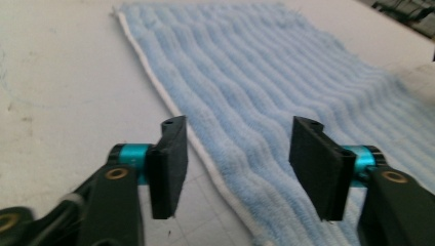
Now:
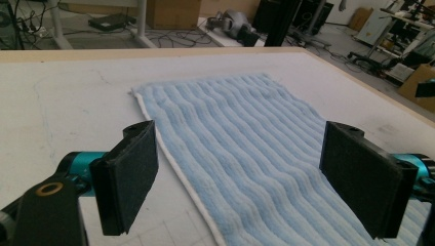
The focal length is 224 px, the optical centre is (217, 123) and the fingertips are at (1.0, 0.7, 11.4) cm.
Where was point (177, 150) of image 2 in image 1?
[167, 76]
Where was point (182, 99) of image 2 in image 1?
[176, 23]
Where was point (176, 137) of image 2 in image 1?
[167, 63]
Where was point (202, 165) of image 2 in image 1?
[199, 94]
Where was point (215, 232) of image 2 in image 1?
[213, 171]
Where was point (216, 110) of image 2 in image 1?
[220, 36]
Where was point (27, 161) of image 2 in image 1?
out of view
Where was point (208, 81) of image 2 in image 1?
[211, 6]
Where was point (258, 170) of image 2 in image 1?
[269, 103]
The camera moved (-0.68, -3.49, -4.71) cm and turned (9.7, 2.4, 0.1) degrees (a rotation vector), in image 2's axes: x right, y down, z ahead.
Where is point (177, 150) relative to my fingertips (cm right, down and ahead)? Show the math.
In image 1: (167, 76)
Lens distortion: small
Without the rotation = (167, 76) rotated by (-9.7, -2.4, -0.1) degrees = (158, 114)
Parallax in y = 114 - 150 = -36 px
Pixels from centre = 114 - 123 = -9 px
Depth = (focal length * move down - pixels from centre * move ahead) / parallax = (224 * (-3.49) - (-9) * (-4.71)) / (-36) = (-781.76 - 42.39) / (-36) = -824.15 / (-36) = 22.9 cm
Right of the camera = (x - centre x) * depth / focal length = (177 - 217) * 22.9 / 224 = -4.1 cm
Down from the camera = (y - centre y) * depth / focal length = (150 - 123) * 22.9 / 224 = 2.8 cm
Offset = (right, down, depth) - fingertips = (-4.1, 2.8, 22.9) - (1.0, 0.7, 11.4) = (-5.1, 2.1, 11.5) cm
Is that point where the fingertips would close? no
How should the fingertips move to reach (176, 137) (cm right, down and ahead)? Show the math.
In image 1: (167, 63)
Lens distortion: small
Without the rotation = (167, 63) rotated by (-9.7, -2.4, -0.1) degrees = (159, 102)
Parallax in y = 102 - 137 = -35 px
Pixels from centre = 102 - 123 = -21 px
Depth = (focal length * move down - pixels from centre * move ahead) / parallax = (224 * (-3.49) - (-21) * (-4.71)) / (-35) = (-781.76 - 98.91) / (-35) = -880.67 / (-35) = 25.2 cm
Right of the camera = (x - centre x) * depth / focal length = (176 - 217) * 25.2 / 224 = -4.6 cm
Down from the camera = (y - centre y) * depth / focal length = (137 - 123) * 25.2 / 224 = 1.6 cm
Offset = (right, down, depth) - fingertips = (-4.6, 1.6, 25.2) - (1.0, 0.7, 11.4) = (-5.6, 0.9, 13.8) cm
Is that point where the fingertips would close? no
